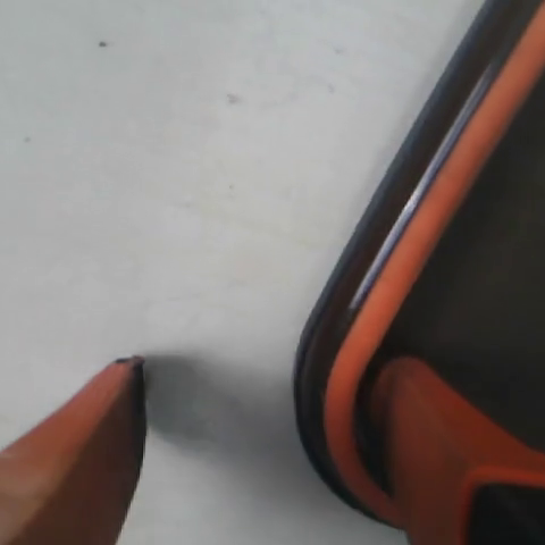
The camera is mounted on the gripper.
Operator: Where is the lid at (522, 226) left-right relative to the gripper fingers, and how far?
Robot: right 5.5 centimetres
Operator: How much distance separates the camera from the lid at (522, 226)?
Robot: roughly 12.1 centimetres
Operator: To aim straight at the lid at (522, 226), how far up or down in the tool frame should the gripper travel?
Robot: up 3.4 centimetres
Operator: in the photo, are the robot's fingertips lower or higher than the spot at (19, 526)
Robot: higher
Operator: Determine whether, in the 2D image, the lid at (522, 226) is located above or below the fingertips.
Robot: above
